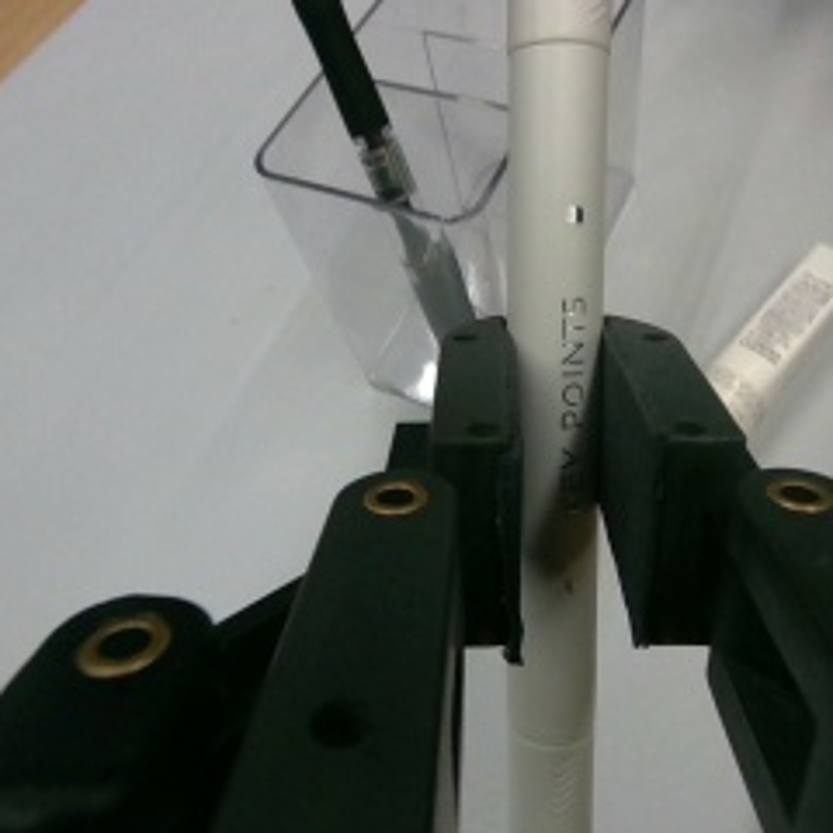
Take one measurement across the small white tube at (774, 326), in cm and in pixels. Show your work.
Physical span ≈ 1.9 cm
Endpoints: (755, 313), (807, 349)
Span in the image = √((807 - 755)² + (349 - 313)²) = 63 px
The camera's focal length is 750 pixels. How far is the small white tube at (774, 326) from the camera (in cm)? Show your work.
Depth = focal length · physical span / span in the image = 750 · 1.9 / 63 = 22.6 cm
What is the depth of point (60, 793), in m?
0.05
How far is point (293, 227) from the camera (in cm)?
19.7
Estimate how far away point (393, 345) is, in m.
0.23
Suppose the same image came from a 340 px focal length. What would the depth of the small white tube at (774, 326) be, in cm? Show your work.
Depth = focal length · physical span / span in the image = 340 · 1.9 / 63 = 10.3 cm
